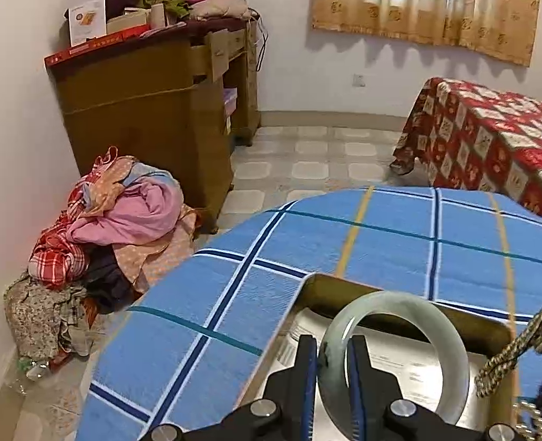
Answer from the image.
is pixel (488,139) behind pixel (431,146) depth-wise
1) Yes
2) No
2

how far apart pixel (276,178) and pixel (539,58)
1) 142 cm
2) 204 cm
2

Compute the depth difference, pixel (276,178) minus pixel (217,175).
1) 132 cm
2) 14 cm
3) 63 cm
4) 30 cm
4

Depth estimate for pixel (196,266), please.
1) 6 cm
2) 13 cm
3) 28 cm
3

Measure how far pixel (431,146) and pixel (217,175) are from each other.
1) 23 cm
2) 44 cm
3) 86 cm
3

